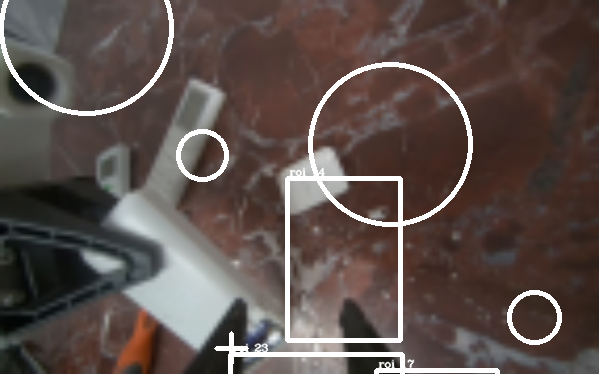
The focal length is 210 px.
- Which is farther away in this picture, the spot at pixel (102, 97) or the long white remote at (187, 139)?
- The spot at pixel (102, 97)
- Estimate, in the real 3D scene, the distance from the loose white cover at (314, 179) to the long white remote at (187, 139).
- 0.152 meters
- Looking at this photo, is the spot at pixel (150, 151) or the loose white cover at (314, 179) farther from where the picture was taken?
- The spot at pixel (150, 151)
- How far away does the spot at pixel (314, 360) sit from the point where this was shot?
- 0.169 meters
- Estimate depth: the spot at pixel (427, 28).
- 0.167 meters
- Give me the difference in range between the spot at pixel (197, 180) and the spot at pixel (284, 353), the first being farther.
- 0.065 meters
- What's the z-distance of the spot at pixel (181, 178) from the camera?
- 0.236 meters
